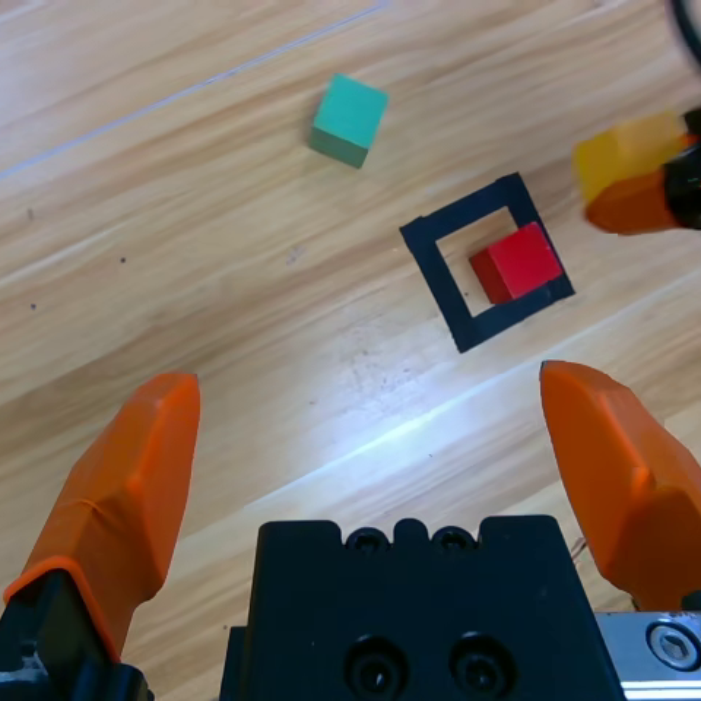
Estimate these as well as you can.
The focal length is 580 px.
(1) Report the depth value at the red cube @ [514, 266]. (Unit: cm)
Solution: 38.8 centimeters
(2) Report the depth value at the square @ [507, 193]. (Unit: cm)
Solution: 43.0 centimeters
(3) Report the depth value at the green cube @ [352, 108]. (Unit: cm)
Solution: 37.8 centimeters
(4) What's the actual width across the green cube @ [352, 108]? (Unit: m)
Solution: 0.039 meters
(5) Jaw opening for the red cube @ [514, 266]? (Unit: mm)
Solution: 52 millimeters
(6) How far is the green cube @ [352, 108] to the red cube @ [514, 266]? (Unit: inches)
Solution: 5.9 inches
